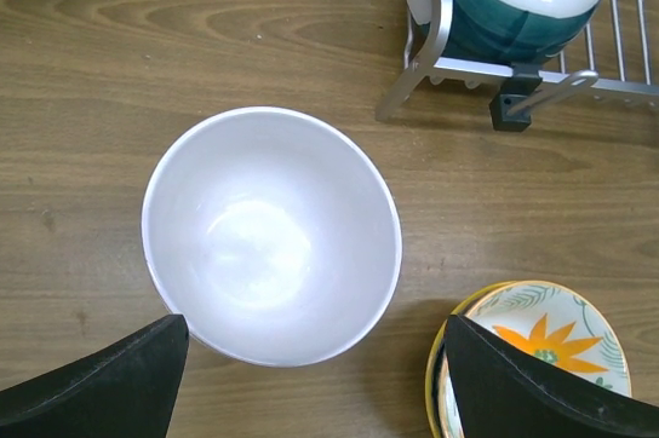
TCP to the white bowl at pixel (271, 234) along tool axis: 100 mm.
sideways alignment to the white bowl at pixel (271, 234): 28 mm left.
